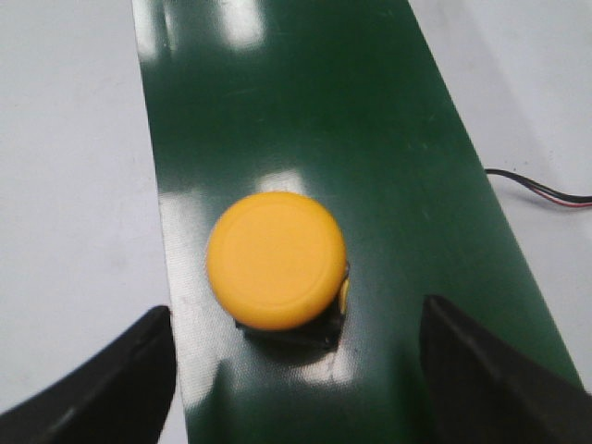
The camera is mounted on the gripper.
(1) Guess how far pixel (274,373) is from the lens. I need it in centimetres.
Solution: Approximately 17.8 centimetres.
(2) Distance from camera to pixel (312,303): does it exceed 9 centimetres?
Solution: yes
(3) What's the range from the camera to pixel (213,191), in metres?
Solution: It's about 0.212 metres away.
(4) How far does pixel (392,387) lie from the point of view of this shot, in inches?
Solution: Pixel (392,387) sits about 6.8 inches away.
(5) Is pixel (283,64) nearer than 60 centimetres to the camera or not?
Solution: yes
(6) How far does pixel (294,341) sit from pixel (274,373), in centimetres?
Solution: Estimated: 1.4 centimetres.
